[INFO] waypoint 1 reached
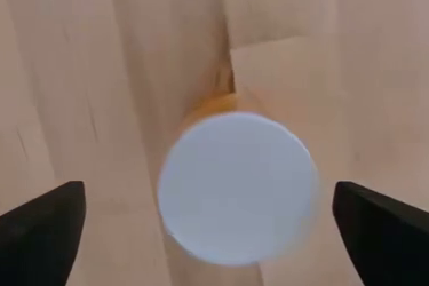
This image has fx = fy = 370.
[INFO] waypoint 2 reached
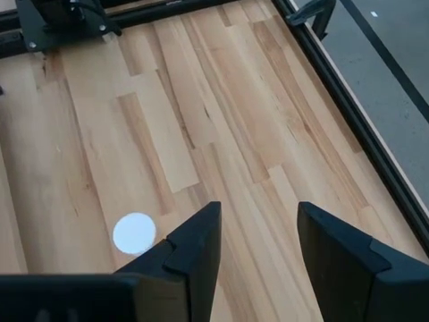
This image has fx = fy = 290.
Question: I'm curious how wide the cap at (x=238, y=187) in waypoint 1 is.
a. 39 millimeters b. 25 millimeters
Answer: a. 39 millimeters

